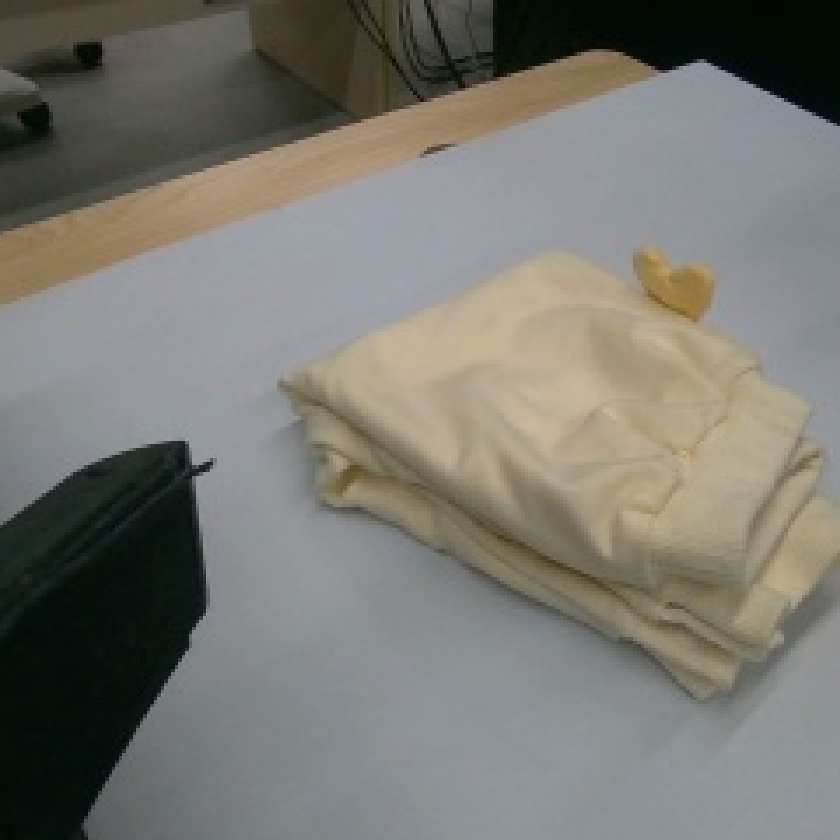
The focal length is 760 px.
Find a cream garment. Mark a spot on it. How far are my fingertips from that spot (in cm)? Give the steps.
Where the fingertips would meet: pixel (552, 470), depth ~ 11.4 cm
Cream garment: pixel (561, 428), depth ~ 28.9 cm
Forward = object depth - fingertip depth = 28.9 - 11.4 = 17.5 cm
Right of the fingertips ~ 1.8 cm
Down from the fingertips ~ -0.4 cm
Straight-line distance = sqrt(forward**2 + right**2 + down**2) = sqrt(17.5**2 + 1.8**2 + (-0.4)**2) = 17.6 cm
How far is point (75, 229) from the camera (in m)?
0.448
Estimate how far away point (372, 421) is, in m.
0.282
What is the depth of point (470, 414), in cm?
28.2
